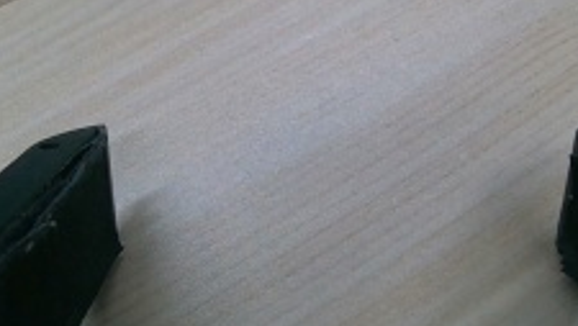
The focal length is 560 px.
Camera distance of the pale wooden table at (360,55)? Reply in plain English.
11.7 cm from the camera.

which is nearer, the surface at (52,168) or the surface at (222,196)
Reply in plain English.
The surface at (52,168) is closer.

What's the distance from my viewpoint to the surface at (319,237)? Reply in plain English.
The camera is 10.0 cm from the surface at (319,237).

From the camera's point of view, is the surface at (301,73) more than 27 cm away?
No

